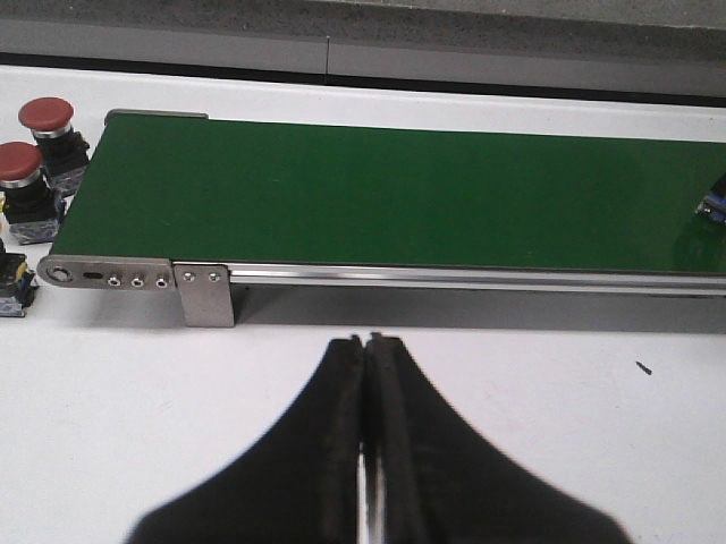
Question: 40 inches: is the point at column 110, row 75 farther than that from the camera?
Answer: no

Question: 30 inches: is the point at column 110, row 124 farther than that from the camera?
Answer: no

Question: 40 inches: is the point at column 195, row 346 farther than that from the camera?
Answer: no

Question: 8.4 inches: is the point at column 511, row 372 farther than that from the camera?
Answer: yes

